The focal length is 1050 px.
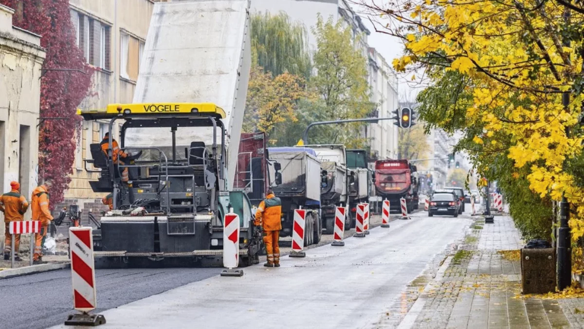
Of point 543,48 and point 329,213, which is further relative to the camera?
point 329,213

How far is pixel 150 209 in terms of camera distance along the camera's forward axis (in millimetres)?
20656

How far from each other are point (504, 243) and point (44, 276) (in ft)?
55.5

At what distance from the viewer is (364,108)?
61.2m

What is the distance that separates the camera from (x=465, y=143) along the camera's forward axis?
22547 millimetres

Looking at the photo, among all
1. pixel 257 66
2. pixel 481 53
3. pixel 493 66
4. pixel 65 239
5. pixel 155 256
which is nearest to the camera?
pixel 493 66

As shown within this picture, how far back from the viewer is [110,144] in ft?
66.7

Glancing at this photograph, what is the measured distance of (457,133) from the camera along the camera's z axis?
27.7 m

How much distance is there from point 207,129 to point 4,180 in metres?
6.05

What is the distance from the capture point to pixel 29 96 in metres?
25.4

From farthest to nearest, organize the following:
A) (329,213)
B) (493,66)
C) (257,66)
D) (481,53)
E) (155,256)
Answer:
1. (257,66)
2. (329,213)
3. (155,256)
4. (481,53)
5. (493,66)

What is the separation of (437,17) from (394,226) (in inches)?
1410

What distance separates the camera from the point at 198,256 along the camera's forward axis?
20.1 m

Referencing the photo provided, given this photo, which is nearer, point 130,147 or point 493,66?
point 493,66

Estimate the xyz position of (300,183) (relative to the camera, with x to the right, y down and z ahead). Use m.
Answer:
(0.26, 0.57, 32.38)

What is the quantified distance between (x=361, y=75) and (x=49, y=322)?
51.0 meters

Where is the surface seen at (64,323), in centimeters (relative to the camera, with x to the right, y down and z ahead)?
(-247, 173, 1148)

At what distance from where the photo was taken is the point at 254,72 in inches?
2248

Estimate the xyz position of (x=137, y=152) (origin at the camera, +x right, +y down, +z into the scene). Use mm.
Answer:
(-3055, -241, 20922)

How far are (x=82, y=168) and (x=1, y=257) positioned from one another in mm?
13645

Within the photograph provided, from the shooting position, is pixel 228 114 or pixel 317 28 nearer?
pixel 228 114

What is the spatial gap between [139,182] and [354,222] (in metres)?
27.0

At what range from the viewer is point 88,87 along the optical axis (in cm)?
3578
